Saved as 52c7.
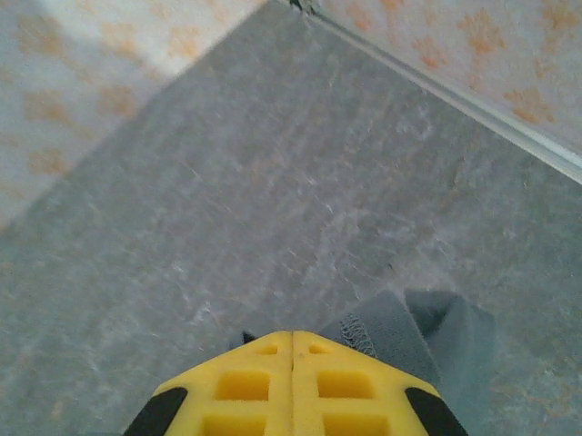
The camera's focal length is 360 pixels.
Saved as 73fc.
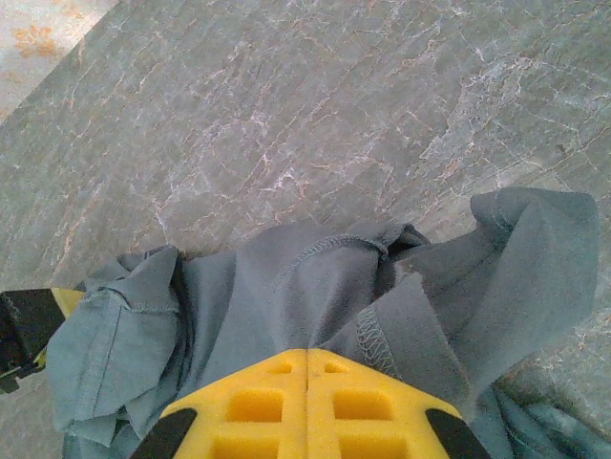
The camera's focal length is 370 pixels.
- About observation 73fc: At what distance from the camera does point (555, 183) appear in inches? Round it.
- 9 inches
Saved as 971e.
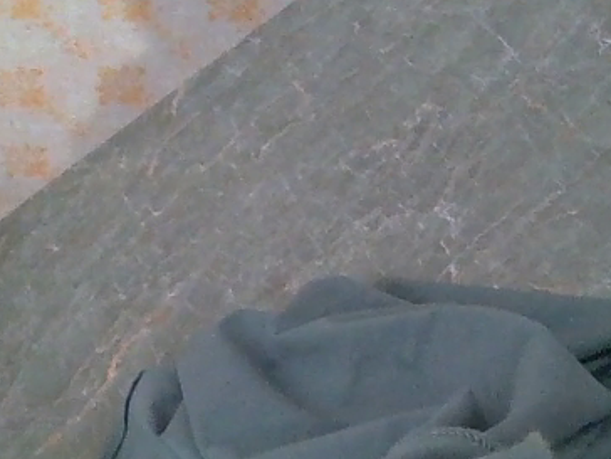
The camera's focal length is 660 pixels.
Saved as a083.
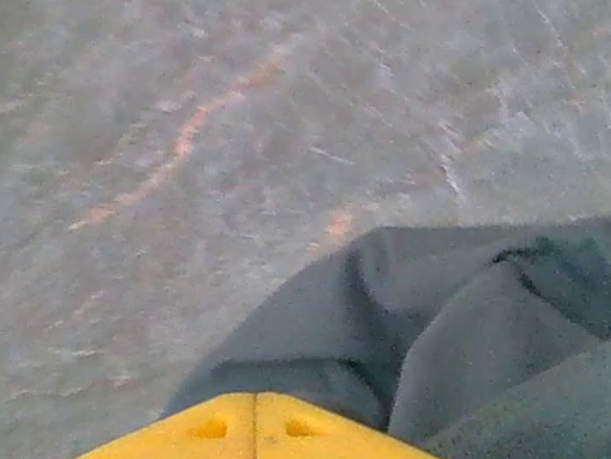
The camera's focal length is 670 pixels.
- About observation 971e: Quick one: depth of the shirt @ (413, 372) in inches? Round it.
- 13 inches
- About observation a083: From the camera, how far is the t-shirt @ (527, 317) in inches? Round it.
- 10 inches
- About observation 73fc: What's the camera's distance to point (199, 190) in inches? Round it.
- 15 inches
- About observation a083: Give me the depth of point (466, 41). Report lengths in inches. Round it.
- 12 inches
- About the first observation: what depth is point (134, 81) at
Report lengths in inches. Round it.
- 22 inches
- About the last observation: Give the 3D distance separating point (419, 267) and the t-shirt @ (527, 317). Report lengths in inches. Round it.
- 2 inches
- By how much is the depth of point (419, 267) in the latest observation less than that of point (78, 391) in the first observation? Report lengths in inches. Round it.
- 4 inches
